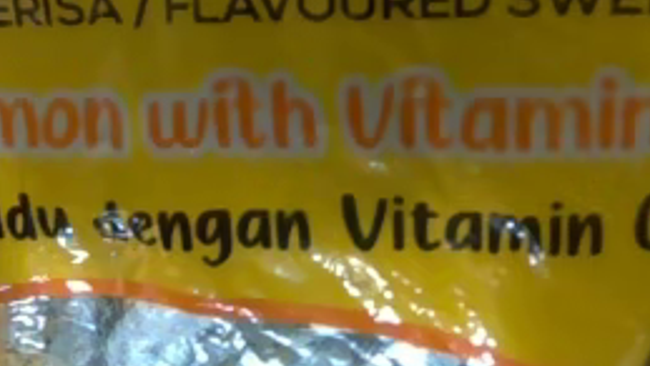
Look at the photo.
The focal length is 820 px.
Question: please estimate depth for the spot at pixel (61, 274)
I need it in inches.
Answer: 2.7

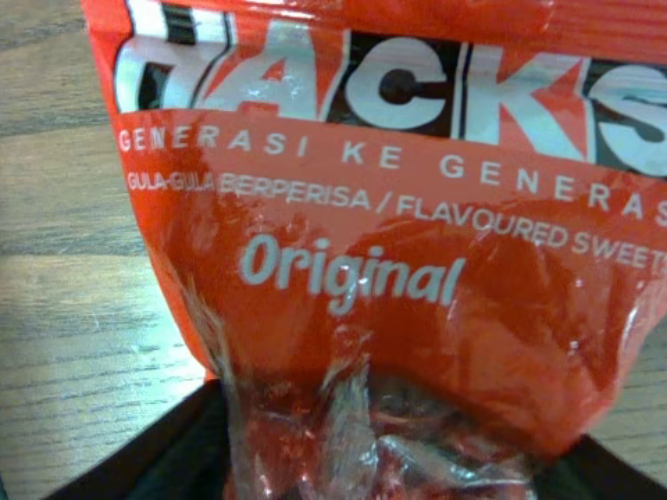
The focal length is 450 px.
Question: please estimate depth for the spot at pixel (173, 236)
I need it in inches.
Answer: 2.9

